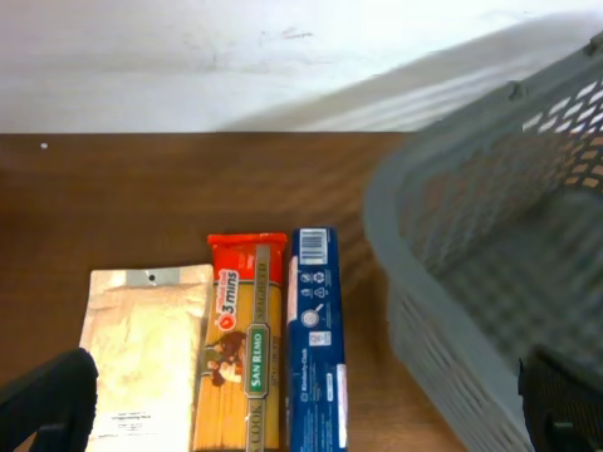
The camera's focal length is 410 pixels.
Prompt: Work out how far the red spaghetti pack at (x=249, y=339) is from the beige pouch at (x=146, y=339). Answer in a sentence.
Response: The distance from the red spaghetti pack at (x=249, y=339) to the beige pouch at (x=146, y=339) is 122 mm.

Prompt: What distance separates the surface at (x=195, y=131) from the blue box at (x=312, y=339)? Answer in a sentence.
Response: Going straight from the surface at (x=195, y=131) to the blue box at (x=312, y=339) covers 411 mm.

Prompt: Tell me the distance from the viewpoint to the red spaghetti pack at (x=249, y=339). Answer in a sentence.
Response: The camera sees the red spaghetti pack at (x=249, y=339) at a depth of 460 mm.

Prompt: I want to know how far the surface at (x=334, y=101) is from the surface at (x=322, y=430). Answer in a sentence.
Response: The surface at (x=334, y=101) and the surface at (x=322, y=430) are 442 mm apart.

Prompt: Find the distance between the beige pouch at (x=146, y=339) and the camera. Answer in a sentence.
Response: Looking through the camera, the beige pouch at (x=146, y=339) is about 480 mm away.

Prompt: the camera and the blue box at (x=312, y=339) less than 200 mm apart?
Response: nope

